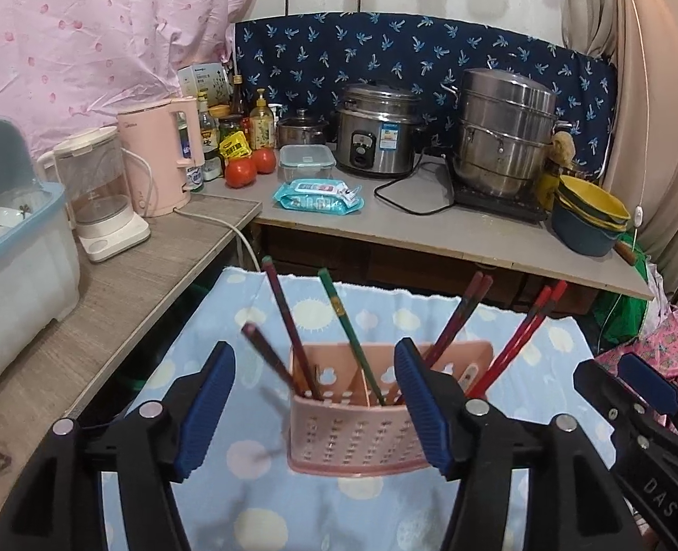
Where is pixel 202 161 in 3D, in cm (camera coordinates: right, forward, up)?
(-28.8, 61.3, 24.1)

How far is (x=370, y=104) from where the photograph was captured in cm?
79.3

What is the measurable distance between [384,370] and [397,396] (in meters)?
0.044

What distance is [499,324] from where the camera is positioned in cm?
50.5

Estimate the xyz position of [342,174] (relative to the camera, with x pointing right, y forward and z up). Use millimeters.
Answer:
(13, 924, 298)

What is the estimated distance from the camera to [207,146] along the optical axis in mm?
853

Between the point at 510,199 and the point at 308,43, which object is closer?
the point at 510,199

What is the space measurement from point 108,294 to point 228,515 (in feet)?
1.233

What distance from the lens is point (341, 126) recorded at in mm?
860

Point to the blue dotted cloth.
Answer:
[312,539]

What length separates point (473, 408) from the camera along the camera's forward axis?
75mm

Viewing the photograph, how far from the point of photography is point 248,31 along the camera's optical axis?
0.937 m

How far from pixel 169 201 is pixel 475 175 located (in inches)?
29.87

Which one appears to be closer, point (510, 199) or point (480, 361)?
point (480, 361)

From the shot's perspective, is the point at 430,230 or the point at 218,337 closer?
the point at 218,337

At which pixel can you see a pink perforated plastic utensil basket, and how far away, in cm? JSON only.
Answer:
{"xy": [360, 431], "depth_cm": 24.5}

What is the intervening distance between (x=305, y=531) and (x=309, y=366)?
0.589 ft

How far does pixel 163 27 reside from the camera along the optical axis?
0.645 metres

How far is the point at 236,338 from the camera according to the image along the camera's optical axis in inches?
17.08
